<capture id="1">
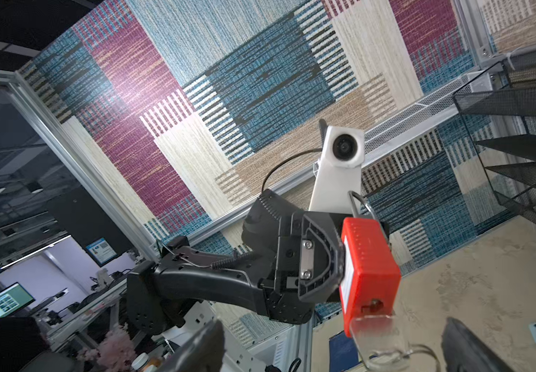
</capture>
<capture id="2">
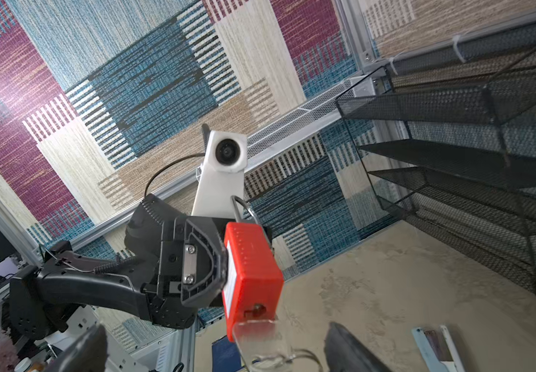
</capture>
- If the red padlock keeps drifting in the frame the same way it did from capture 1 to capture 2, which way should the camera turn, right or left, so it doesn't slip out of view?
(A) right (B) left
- B
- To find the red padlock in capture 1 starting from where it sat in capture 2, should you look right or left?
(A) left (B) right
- B
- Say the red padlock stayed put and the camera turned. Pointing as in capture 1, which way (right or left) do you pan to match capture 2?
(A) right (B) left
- A
